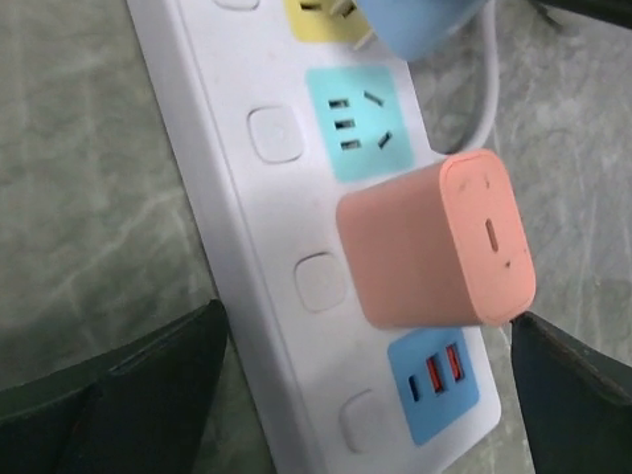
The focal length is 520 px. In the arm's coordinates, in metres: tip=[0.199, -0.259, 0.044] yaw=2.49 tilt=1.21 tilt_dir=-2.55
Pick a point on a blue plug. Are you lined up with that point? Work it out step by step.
Blue plug: at (413, 9)
Going straight down, the gripper lands at: (366, 319)
Error right in the picture: about -0.015 m (measured parallel to the ground, though from here the point appears right of the landing spot)
Error up in the picture: about 0.074 m
Picture right, in the arm's axes = (cos(yaw), sin(yaw)) = (cos(2.49), sin(2.49)) = (-0.795, 0.606)
Picture up, in the arm's axes = (-sin(yaw), cos(yaw)) = (-0.606, -0.795)
Move = error right * picture right + error up * picture up = -0.015 * (-0.795, 0.606) + 0.074 * (-0.606, -0.795) = (-0.033, -0.068) m
Goal = tip + move = (0.199, -0.259) + (-0.033, -0.068) = (0.166, -0.327) m
Distance to move = sqrt((-0.033)^2 + (-0.068)^2) = 0.076 m
Lined up (within 0.02 m)? 0.076 >= 0.02, so no
